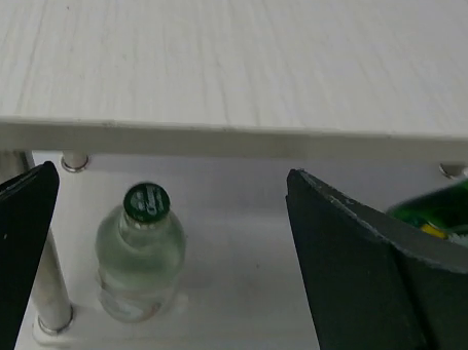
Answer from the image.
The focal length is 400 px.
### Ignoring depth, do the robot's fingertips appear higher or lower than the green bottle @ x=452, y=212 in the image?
higher

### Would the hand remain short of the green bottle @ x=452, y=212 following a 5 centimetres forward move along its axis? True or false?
true

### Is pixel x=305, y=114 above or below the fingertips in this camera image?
above

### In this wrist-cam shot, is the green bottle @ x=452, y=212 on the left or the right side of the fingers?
right

